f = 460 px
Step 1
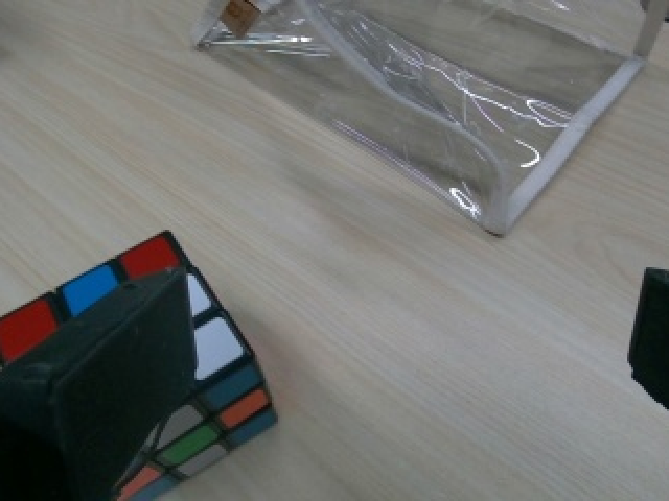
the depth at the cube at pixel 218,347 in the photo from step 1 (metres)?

0.127

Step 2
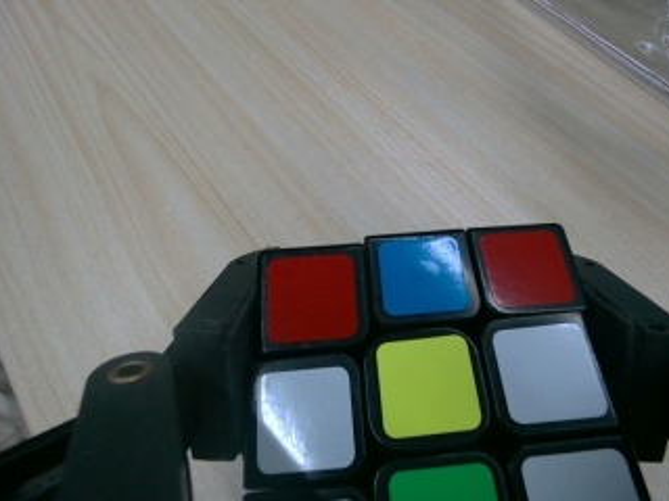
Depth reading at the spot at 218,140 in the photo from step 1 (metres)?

0.262

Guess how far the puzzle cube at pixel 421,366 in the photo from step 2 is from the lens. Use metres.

0.072

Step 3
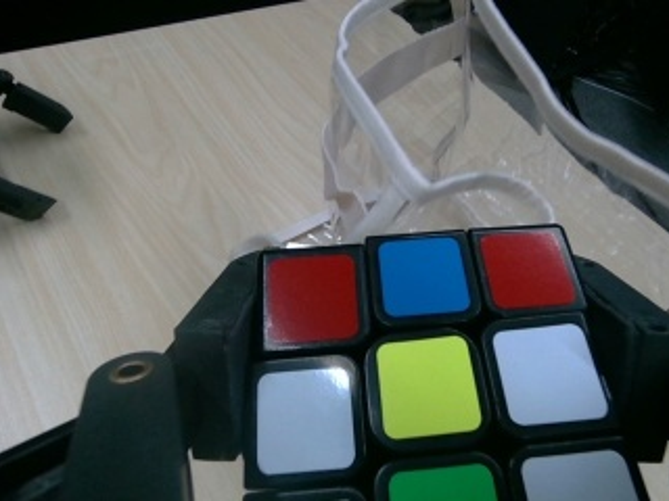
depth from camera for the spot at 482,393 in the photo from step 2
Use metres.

0.069

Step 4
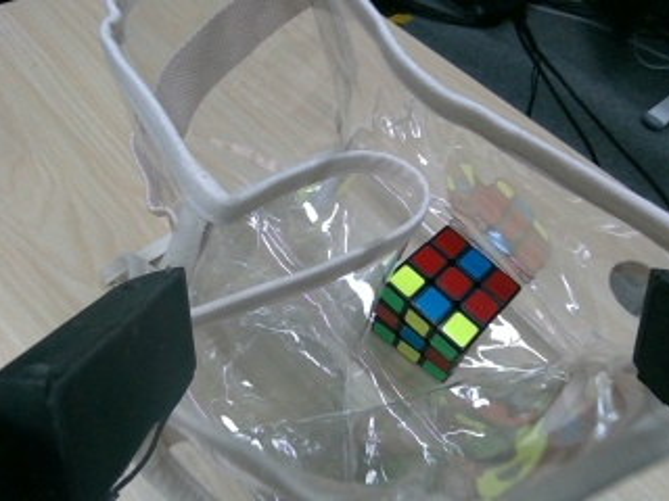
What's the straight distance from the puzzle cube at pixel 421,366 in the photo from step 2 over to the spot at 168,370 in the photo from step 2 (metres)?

0.038

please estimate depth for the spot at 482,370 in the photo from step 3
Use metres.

0.075

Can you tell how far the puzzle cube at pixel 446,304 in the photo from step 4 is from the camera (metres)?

0.233

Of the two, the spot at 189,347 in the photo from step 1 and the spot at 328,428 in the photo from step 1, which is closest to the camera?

spot at 189,347 in the photo from step 1

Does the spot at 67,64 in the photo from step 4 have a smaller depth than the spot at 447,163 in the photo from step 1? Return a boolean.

false

